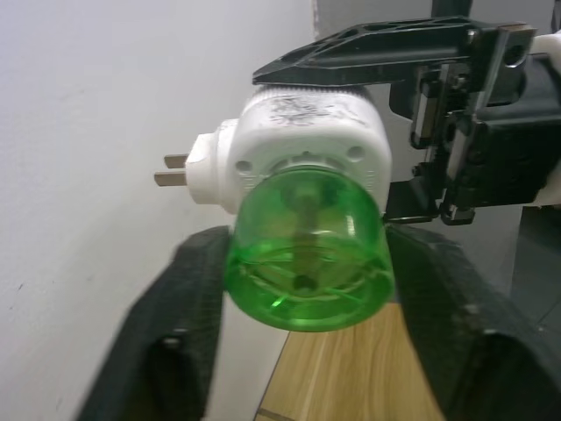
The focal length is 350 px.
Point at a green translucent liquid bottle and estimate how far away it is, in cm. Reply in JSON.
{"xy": [308, 269], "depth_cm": 8.8}
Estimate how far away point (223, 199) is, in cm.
11.3
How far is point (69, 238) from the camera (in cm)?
24.6
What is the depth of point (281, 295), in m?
0.09
